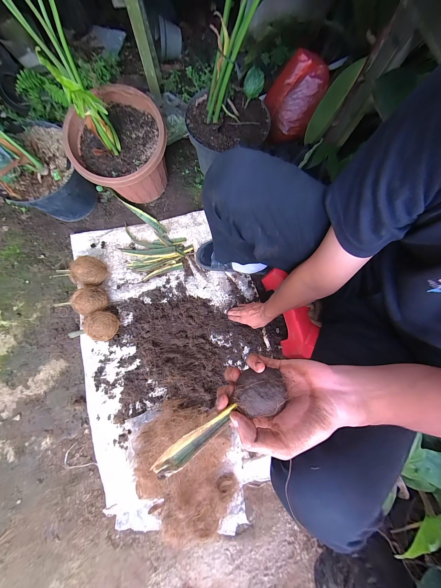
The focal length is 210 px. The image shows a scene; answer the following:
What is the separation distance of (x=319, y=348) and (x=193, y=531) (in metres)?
0.607

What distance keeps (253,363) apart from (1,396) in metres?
0.910

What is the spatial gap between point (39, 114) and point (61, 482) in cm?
135.8

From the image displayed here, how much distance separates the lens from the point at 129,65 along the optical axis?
91.3 centimetres

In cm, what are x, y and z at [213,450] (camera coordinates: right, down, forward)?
(-1.9, 46.0, 60.6)

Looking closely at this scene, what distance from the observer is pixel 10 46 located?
0.839 metres

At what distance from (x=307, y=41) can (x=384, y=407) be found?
145.7 cm

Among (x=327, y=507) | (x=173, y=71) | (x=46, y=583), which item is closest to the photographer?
(x=327, y=507)

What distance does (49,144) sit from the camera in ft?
2.103

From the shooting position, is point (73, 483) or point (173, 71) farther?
point (173, 71)

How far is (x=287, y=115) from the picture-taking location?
776 mm

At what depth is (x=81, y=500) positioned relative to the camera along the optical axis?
2.041 feet

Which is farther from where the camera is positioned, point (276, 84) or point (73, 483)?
point (276, 84)

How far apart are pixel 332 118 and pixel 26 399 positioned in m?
1.330

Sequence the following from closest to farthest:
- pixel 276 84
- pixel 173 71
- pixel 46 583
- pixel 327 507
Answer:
pixel 327 507 → pixel 46 583 → pixel 276 84 → pixel 173 71

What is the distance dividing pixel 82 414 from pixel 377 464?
2.524 feet

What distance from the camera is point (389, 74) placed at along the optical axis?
0.459m

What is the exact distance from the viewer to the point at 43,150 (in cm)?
64.0

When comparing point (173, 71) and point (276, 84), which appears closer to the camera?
point (276, 84)

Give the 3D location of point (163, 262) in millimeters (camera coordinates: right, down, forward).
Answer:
(-207, -116, 755)

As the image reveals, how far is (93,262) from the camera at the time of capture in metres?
0.693

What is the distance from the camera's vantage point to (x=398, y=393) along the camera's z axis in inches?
8.62

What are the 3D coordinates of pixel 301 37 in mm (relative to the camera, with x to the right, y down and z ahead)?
(358, -1131, 913)
